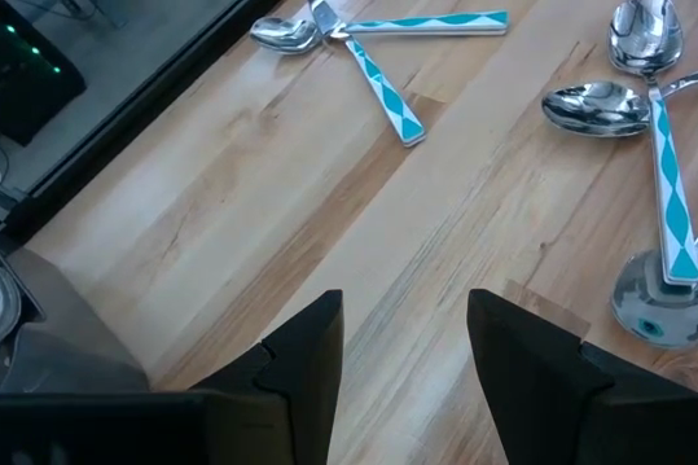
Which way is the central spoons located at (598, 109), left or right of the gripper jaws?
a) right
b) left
a
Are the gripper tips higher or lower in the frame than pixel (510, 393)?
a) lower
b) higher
b
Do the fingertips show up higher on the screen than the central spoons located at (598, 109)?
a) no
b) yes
a
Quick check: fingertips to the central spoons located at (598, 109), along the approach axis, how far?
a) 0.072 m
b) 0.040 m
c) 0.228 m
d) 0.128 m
d
